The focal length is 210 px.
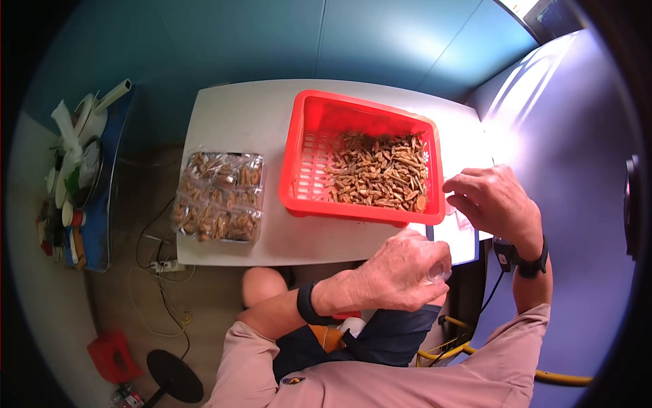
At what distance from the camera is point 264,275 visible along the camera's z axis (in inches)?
15.78

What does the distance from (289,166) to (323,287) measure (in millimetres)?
185

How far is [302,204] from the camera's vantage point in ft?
1.028

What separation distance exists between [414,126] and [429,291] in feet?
1.129

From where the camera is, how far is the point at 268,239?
42.1 cm

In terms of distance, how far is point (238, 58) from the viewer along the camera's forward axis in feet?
1.562

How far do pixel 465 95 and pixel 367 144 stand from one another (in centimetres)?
56.5

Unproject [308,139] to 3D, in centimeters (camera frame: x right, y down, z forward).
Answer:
(-3.3, -15.8, 46.7)

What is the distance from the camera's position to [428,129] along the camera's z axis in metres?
0.379

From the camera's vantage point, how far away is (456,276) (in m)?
0.773

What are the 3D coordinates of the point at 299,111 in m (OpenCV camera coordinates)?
(-0.039, -0.168, 0.333)

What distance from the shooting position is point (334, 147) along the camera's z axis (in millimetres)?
449

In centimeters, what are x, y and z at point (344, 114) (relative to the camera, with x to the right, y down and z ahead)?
(4.5, -18.8, 38.7)

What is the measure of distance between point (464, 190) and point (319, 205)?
20.6cm

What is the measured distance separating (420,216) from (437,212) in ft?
0.141

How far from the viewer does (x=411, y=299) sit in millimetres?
192

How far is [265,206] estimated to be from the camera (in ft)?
1.430
